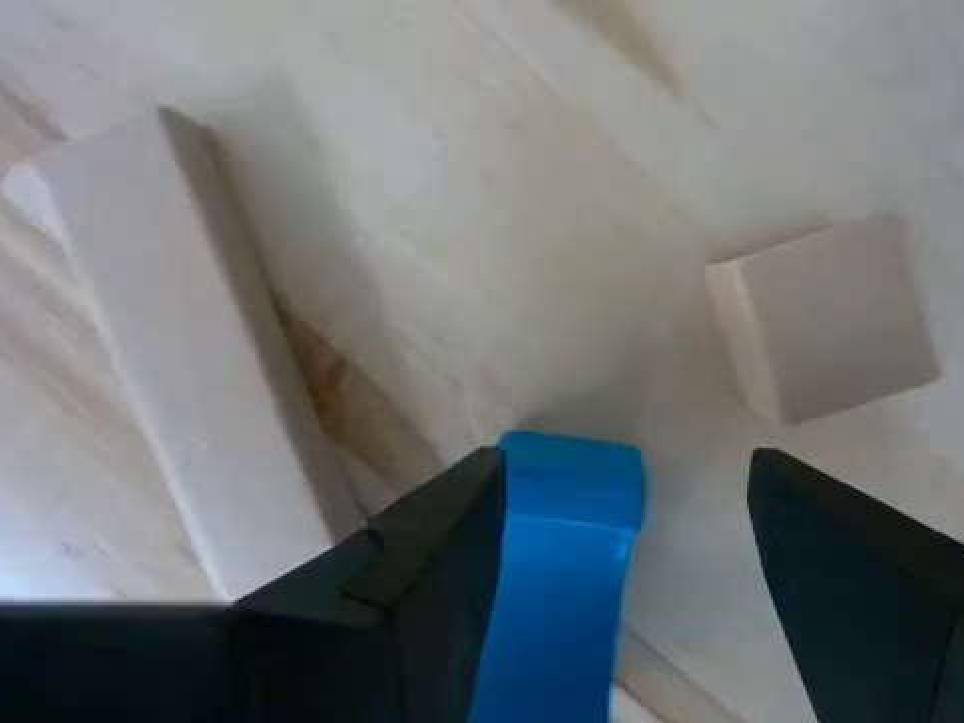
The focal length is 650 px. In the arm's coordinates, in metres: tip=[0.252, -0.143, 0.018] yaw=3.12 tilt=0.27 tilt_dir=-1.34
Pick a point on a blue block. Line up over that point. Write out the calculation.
Blue block: pixel (567, 553)
Going straight down, the gripper lands at: (639, 463)
Gap right in the image ≈ -0.013 m
Gap up in the image ≈ -0.014 m
Image right, in the arm's axes = (cos(yaw), sin(yaw)) = (cos(3.12), sin(3.12)) = (-1.000, 0.022)
Image up, in the arm's axes = (-sin(yaw), cos(yaw)) = (-0.022, -1.000)
Move = gap right · image right + gap up · image up = -0.013 · (-1.000, 0.022) + (-0.014) · (-0.022, -1.000) = (0.013, 0.014) m
Goal = tip + move = (0.252, -0.143) + (0.013, 0.014) = (0.265, -0.129) m
Length of the move = √(0.013² + 0.014²) = 0.019 m
Lined up before the move (within 0.02 m)? 0.019 < 0.02, so yes
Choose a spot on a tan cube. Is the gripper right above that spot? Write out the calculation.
Tan cube: pixel (824, 318)
Going straight down, the gripper lands at: (639, 463)
Gap right in the image ≈ 0.031 m
Gap up in the image ≈ 0.028 m
Image right, in the arm's axes = (cos(yaw), sin(yaw)) = (cos(3.12), sin(3.12)) = (-1.000, 0.022)
Image up, in the arm's axes = (-sin(yaw), cos(yaw)) = (-0.022, -1.000)
Move = gap right · image right + gap up · image up = 0.031 · (-1.000, 0.022) + 0.028 · (-0.022, -1.000) = (-0.032, -0.027) m
Goal = tip + move = (0.252, -0.143) + (-0.032, -0.027) = (0.220, -0.170) m
Length of the move = √((-0.032)² + (-0.027)²) = 0.042 m
Lined up (within 0.02 m)? 0.042 ≥ 0.02, so no
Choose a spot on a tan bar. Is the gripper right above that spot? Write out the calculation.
Tan bar: pixel (173, 344)
Going straight down, the gripper lands at: (639, 463)
Gap right in the image ≈ -0.093 m
Gap up in the image ≈ 0.022 m
Image right, in the arm's axes = (cos(yaw), sin(yaw)) = (cos(3.12), sin(3.12)) = (-1.000, 0.022)
Image up, in the arm's axes = (-sin(yaw), cos(yaw)) = (-0.022, -1.000)
Move = gap right · image right + gap up · image up = -0.093 · (-1.000, 0.022) + 0.022 · (-0.022, -1.000) = (0.093, -0.024) m
Goal = tip + move = (0.252, -0.143) + (0.093, -0.024) = (0.345, -0.167) m
Length of the move = √(0.093² + (-0.024)²) = 0.096 m
Lined up (within 0.02 m)? 0.096 ≥ 0.02, so no
